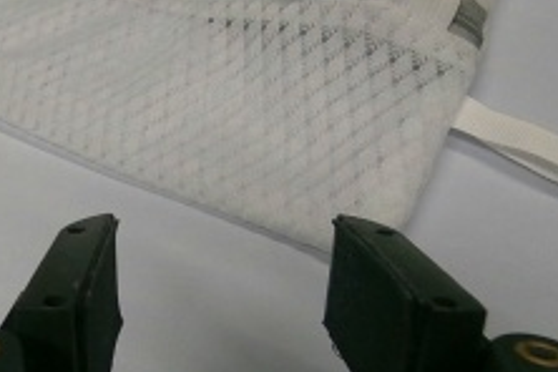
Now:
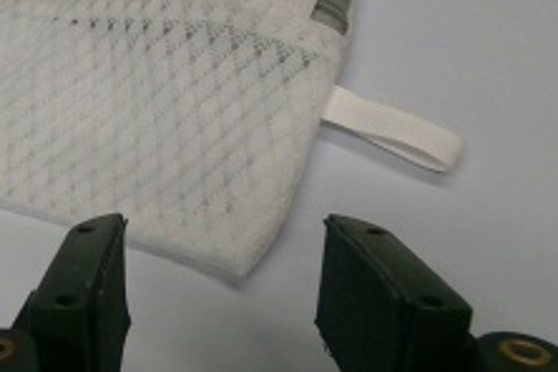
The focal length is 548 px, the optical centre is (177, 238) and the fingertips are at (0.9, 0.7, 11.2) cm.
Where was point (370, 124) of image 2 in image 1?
[501, 136]
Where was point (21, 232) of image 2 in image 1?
[147, 209]
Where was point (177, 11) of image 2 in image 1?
[314, 15]
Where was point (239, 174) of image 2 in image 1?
[368, 172]
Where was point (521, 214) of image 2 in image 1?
out of view
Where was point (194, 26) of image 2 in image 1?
[330, 30]
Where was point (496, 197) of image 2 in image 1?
out of view
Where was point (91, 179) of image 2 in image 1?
[220, 165]
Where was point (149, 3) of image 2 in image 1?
[287, 7]
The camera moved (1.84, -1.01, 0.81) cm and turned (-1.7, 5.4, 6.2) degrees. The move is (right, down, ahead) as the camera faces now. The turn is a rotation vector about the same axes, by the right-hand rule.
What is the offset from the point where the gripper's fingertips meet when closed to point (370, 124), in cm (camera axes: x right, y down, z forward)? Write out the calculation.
In image 1: (501, 136)
Lens distortion: small
Without the rotation = (501, 136) rotated by (1.7, -5.4, -6.2) degrees = (424, 94)
Shift in x = 424 - 370 = 54 px
Pixels from centre = 424 - 177 = 247 px
Depth = (focal length × move right - pixels from centre × move ahead) / shift = (548 × 1.84 - 247 × 0.81) / 54 = (1008.32 - 200.07) / 54 = 808.25 / 54 = 15.0 cm
Right of the camera = (x - centre x) × depth / focal length = (370 - 177) × 15.0 / 548 = 5.3 cm
Down from the camera = (y - centre y) × depth / focal length = (124 - 238) × 15.0 / 548 = -3.1 cm
Offset = (right, down, depth) - fingertips = (5.3, -3.1, 15.0) - (0.9, 0.7, 11.2) = (4.4, -3.8, 3.8) cm
Is that point where the fingertips would close? no
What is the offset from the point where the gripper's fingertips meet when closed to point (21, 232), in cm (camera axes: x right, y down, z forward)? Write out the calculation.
In image 1: (147, 209)
Lens distortion: small
Without the rotation = (147, 209) rotated by (1.7, -5.4, -6.2) degrees = (91, 199)
Shift in x = 91 - 21 = 70 px
Pixels from centre = 91 - 177 = -86 px
Depth = (focal length × move right - pixels from centre × move ahead) / shift = (548 × 1.84 - (-86) × 0.81) / 70 = (1008.32 - (-69.66)) / 70 = 1077.98 / 70 = 15.4 cm
Right of the camera = (x - centre x) × depth / focal length = (21 - 177) × 15.4 / 548 = -4.4 cm
Down from the camera = (y - centre y) × depth / focal length = (232 - 238) × 15.4 / 548 = -0.2 cm
Offset = (right, down, depth) - fingertips = (-4.4, -0.2, 15.4) - (0.9, 0.7, 11.2) = (-5.3, -0.9, 4.2) cm
Is that point where the fingertips would close? no
